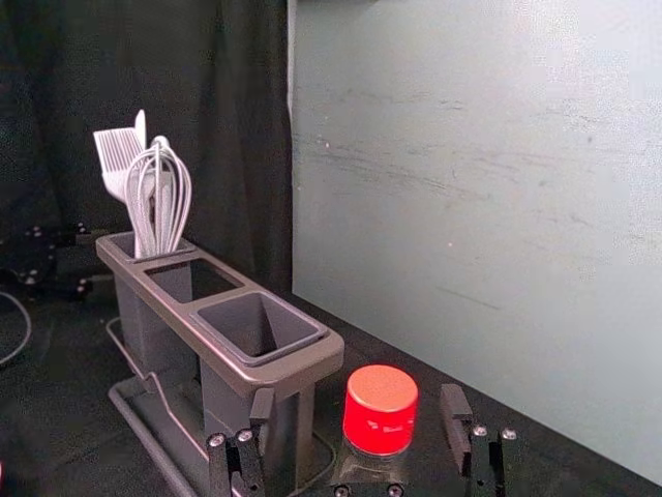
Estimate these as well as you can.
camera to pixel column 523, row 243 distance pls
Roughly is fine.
Approx. 66cm
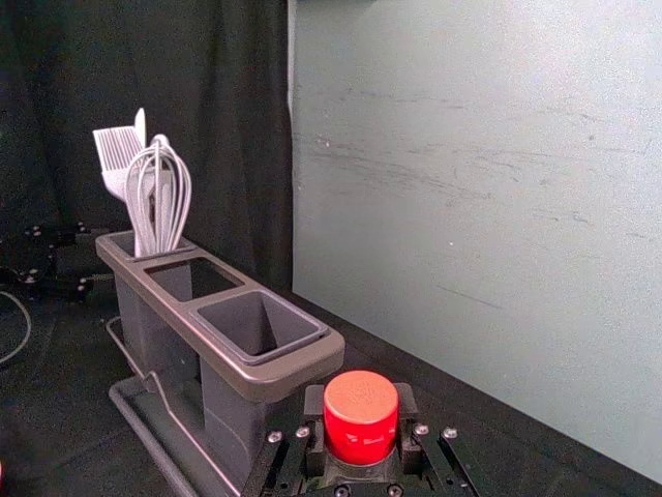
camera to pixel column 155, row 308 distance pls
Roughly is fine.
Approx. 25cm
